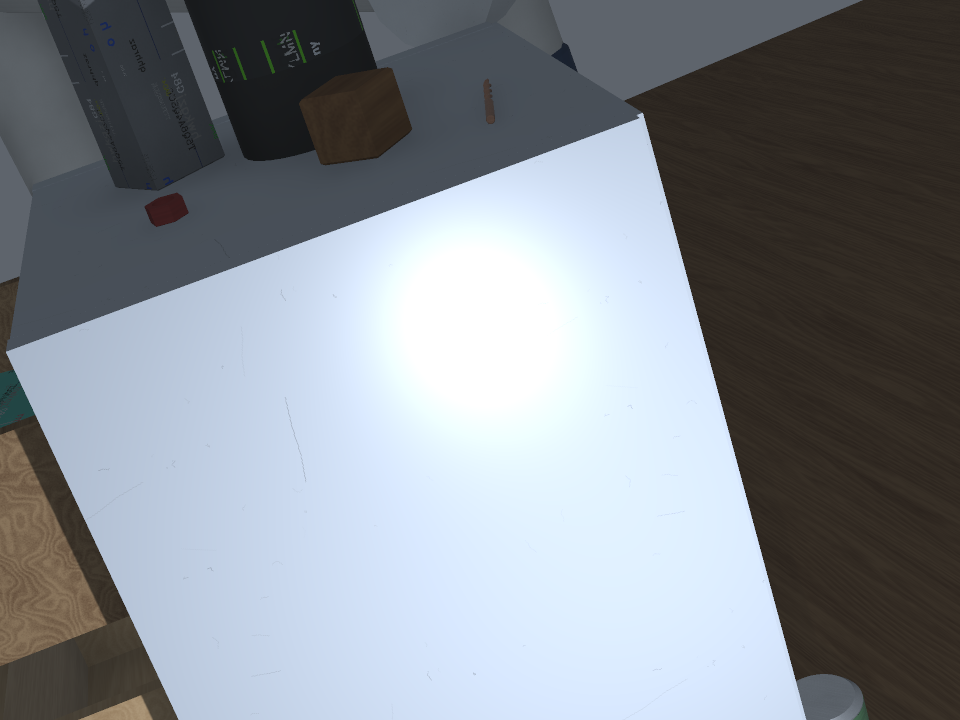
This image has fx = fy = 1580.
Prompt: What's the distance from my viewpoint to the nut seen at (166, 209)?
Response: That's 27.4 in.

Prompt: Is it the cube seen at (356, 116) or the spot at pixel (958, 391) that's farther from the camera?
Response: It's the spot at pixel (958, 391).

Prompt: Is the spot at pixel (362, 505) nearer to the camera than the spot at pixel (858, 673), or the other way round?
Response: the spot at pixel (362, 505)

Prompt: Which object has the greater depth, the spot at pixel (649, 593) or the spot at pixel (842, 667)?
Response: Looks like the spot at pixel (842, 667).

